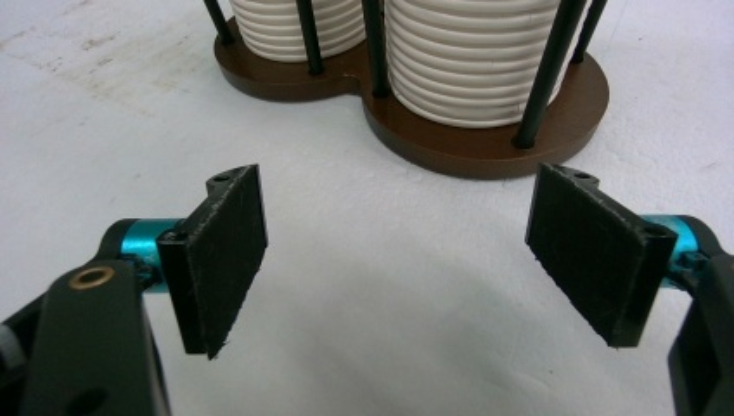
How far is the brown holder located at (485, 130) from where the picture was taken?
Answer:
146 mm
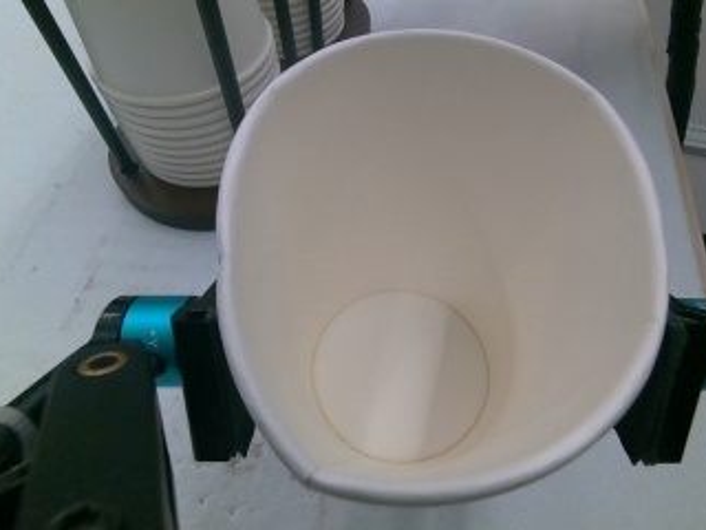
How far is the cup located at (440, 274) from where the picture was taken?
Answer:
128 mm
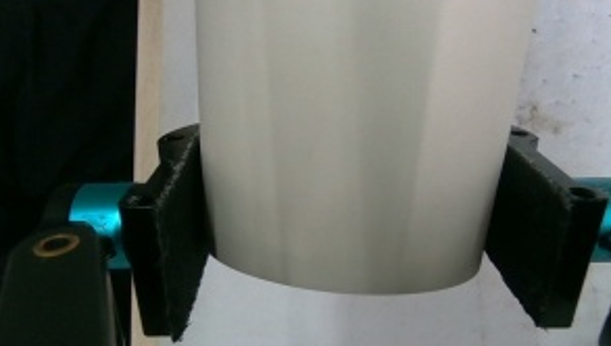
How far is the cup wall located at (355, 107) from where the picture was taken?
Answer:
72 mm
